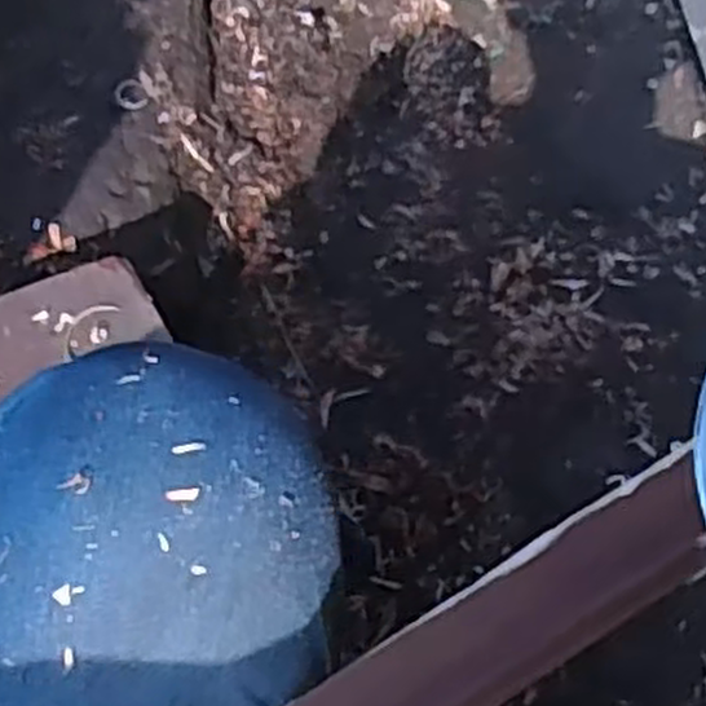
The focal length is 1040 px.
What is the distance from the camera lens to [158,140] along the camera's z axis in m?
1.00

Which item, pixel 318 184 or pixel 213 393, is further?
pixel 318 184

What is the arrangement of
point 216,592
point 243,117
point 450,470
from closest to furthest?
point 216,592 < point 450,470 < point 243,117

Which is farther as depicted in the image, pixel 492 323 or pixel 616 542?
pixel 492 323

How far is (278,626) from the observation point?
297 millimetres

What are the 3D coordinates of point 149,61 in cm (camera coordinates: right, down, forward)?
(-19.9, -28.2, 102.1)

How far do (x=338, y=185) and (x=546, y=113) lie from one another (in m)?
0.22

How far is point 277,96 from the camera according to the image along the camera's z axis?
1.09 meters

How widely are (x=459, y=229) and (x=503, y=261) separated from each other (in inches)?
2.37

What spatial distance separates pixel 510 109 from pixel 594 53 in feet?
0.30

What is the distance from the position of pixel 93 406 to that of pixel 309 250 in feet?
2.49

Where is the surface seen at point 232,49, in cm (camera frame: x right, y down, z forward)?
(-12.6, -31.0, 108.5)

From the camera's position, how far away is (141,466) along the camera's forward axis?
11.20 inches

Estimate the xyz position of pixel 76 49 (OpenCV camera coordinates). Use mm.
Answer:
(-275, -299, 1036)

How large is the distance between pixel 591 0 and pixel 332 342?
414 millimetres

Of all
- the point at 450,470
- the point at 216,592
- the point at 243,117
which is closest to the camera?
the point at 216,592

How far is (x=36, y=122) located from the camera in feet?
3.29

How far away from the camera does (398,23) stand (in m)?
1.14

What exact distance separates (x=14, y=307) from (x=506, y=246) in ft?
1.54

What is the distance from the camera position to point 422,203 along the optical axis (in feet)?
3.51

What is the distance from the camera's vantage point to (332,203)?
1074 millimetres

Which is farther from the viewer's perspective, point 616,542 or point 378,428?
point 378,428

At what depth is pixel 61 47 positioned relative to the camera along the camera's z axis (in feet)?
3.40
